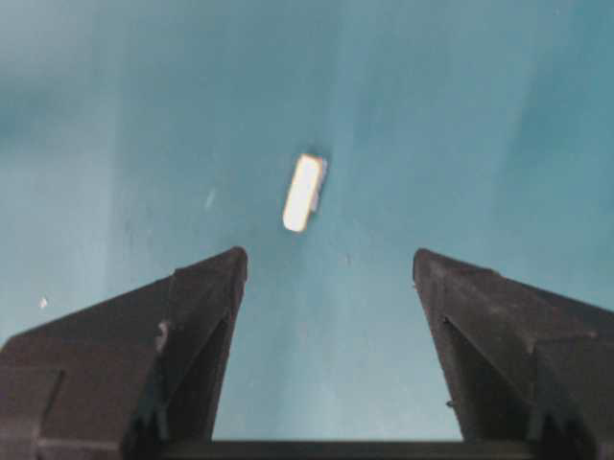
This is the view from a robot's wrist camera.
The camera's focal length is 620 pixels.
Give an estimate of the distance between the spot at <304, 192> and point <480, 240>. 6.7 cm
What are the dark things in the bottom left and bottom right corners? The gripper's fingers
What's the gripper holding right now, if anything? Nothing, it's empty
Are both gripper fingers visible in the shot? Yes, both are
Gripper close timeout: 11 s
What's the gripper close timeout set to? 11 s
